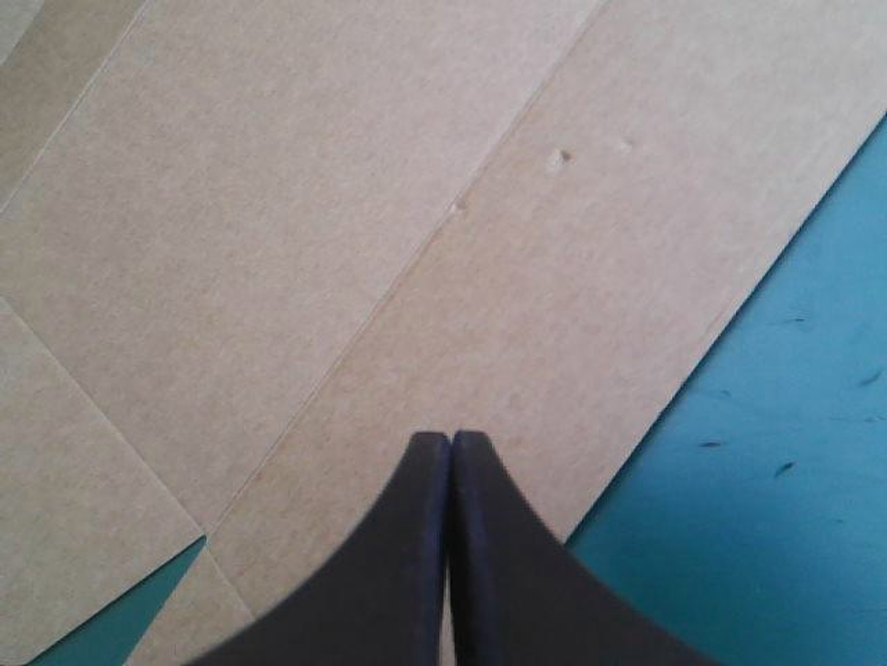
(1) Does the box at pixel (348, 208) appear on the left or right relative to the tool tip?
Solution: Pretty sure it's left.
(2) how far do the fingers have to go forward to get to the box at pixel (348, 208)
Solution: 6.1 in from the fingertips.
